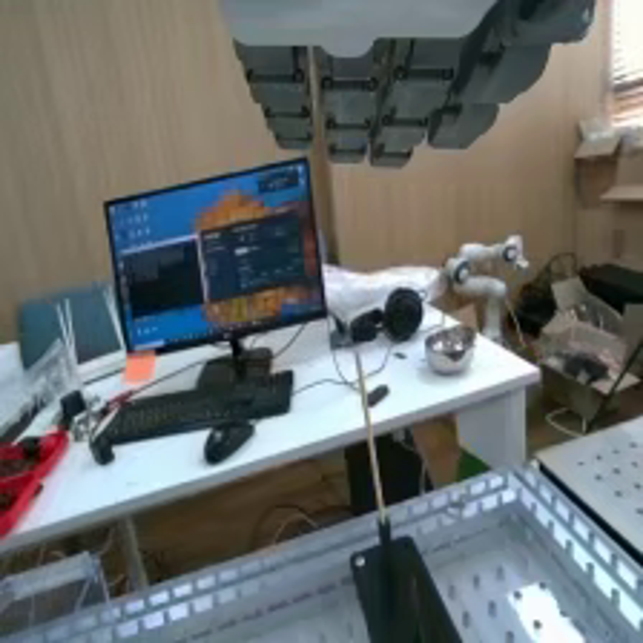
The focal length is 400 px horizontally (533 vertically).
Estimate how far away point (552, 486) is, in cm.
44.8
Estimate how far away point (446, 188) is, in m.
2.754
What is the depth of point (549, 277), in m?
3.028
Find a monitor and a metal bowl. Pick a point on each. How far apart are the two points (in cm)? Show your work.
Monitor: pixel (231, 256), depth: about 105.2 cm
Metal bowl: pixel (449, 351), depth: about 86.4 cm
Difference across the image: about 55.4 cm
Depth difference = 105.2 - 86.4 = 18.8 cm
Distance = sqrt(difference across the image^2 + depth difference^2) = sqrt(55.4^2 + 18.8^2) = 58.5 cm
